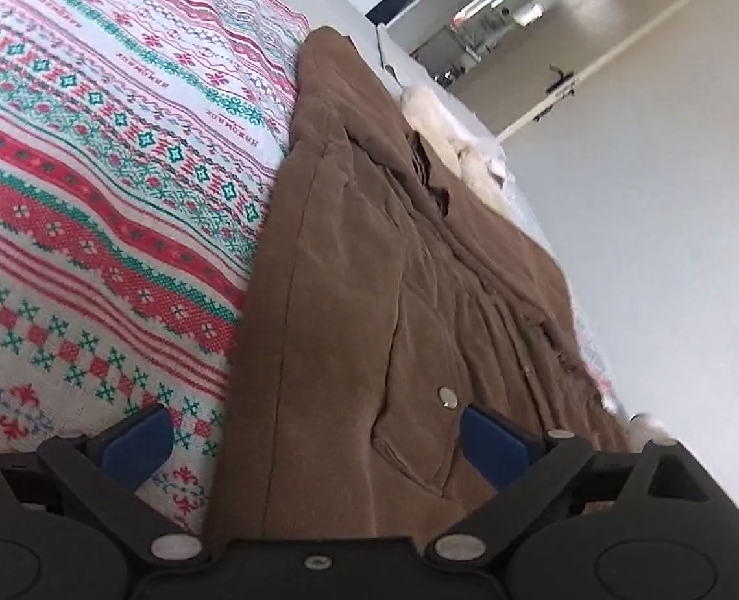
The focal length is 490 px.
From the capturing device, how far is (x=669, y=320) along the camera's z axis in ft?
4.867

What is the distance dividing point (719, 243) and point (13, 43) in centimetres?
193.2

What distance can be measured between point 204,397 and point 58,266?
7.5 cm

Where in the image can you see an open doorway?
(521,19)

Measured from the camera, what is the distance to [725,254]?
54.90 inches

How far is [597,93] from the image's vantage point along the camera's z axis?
2.050 metres

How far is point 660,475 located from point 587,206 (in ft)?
6.807

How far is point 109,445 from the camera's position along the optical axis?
0.096 metres

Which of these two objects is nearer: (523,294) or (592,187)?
(523,294)

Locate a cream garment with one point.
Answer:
[450, 136]

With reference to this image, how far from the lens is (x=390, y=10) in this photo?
79.42 inches

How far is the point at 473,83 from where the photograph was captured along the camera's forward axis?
8.997 feet

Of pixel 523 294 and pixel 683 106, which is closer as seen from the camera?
pixel 523 294

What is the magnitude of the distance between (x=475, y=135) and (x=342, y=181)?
3.633ft

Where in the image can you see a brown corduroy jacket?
(392,272)

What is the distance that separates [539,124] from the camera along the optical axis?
2.253m

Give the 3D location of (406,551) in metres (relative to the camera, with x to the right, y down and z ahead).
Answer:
(0.006, 0.036, 0.062)

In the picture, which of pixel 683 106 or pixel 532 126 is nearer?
pixel 683 106

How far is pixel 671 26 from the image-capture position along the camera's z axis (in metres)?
1.816

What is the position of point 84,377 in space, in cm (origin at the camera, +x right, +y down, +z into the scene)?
(-9.1, 2.5, 13.5)
